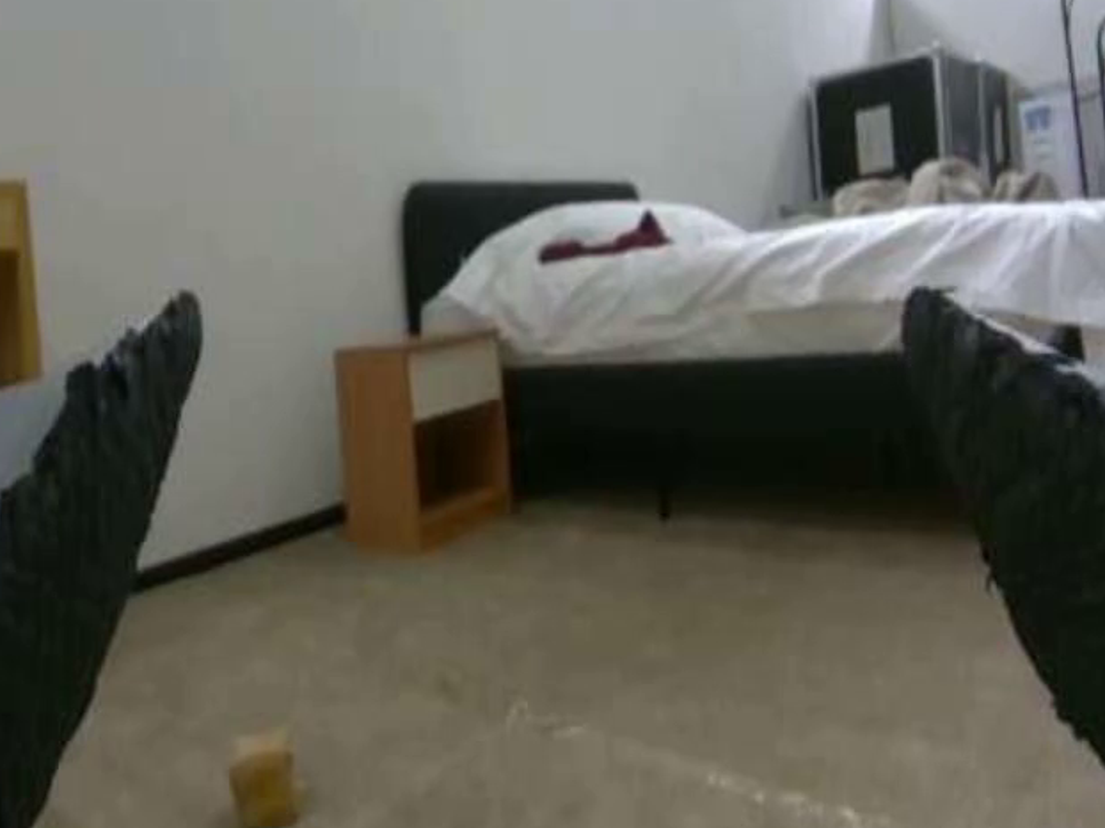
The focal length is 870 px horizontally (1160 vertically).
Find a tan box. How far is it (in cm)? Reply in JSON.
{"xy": [263, 779], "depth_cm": 116.8}
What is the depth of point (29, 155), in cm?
217.9
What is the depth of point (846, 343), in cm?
200.0
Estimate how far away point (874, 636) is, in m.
1.480
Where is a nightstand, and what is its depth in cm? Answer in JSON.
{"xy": [425, 436], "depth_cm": 248.8}
